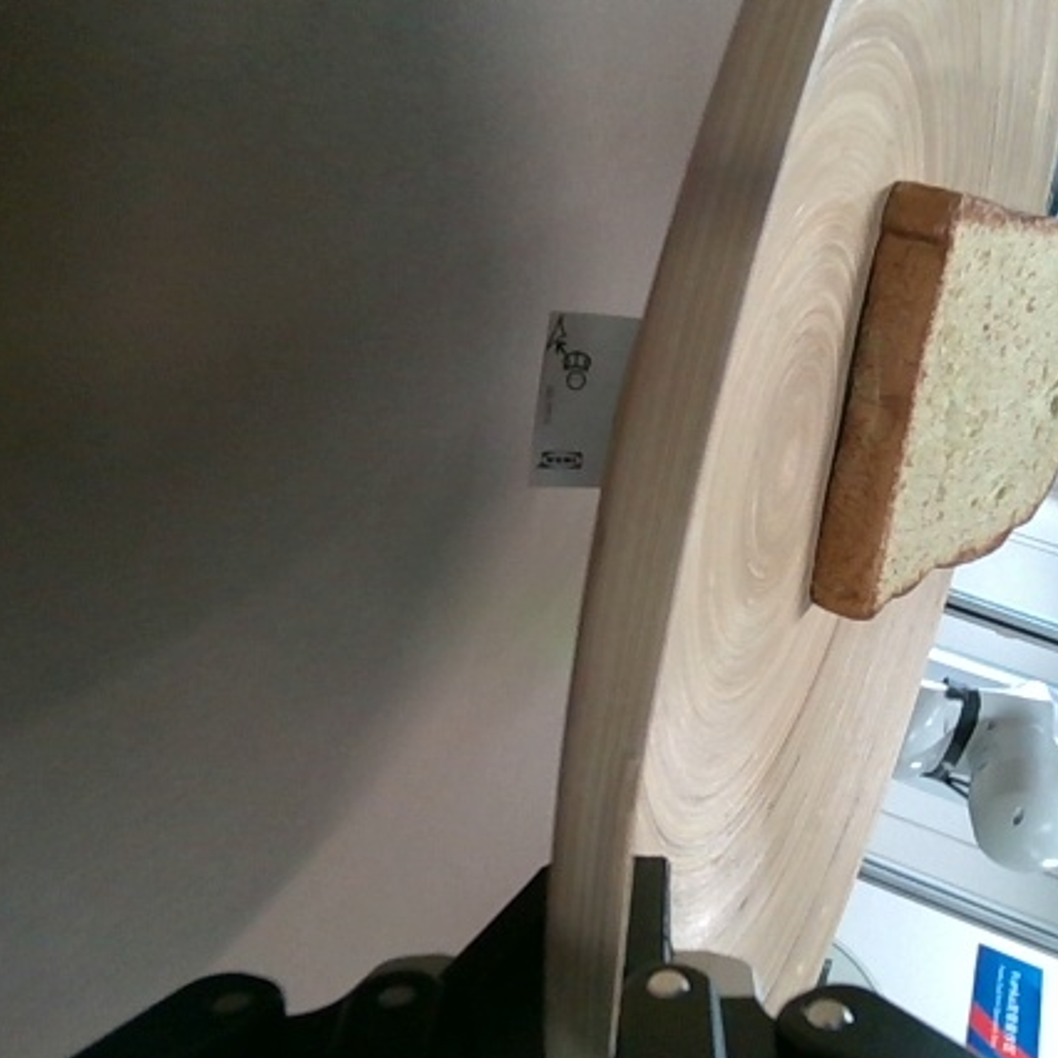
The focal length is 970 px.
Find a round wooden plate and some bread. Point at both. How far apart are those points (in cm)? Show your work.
Round wooden plate: at (736, 714), depth ≈ 18.7 cm
Bread: at (984, 309), depth ≈ 18.7 cm
Gap across the image ≈ 9.2 cm
Depth gap = 18.7 - 18.7 = 0.0 cm
Straight-line distance = √(gap across the image² + depth gap²) = √(9.2² + 0.0²) = 9.2 cm
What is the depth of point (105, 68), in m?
0.167
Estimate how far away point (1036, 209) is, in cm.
27.8
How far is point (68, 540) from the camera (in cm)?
19.2
